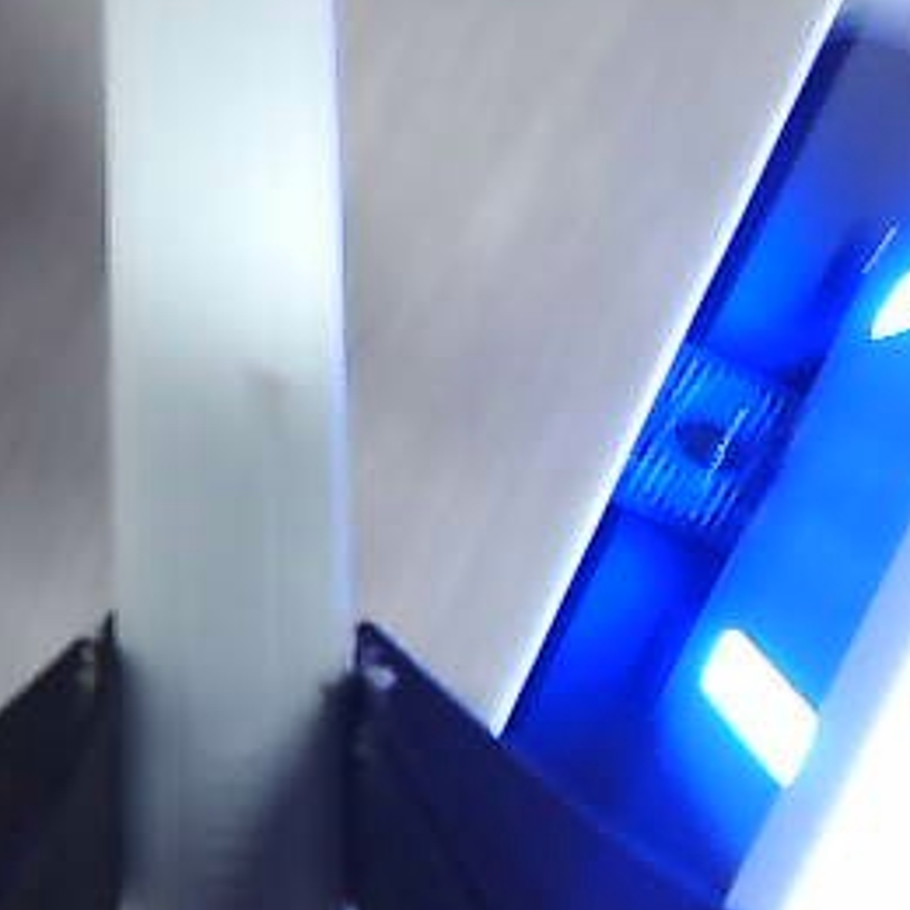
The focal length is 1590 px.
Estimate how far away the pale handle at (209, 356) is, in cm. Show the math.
Real size ≈ 1.7 cm
Opposite edges: (111, 358), (345, 355)
Size in the image = √((345 - 111)² + (358 - 355)²) = 234 px
Distance = focal length · real size / size in the image = 1590 · 1.7 / 234 = 11.6 cm
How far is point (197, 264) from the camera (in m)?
0.114
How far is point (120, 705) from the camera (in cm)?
11.8
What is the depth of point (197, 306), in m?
0.114
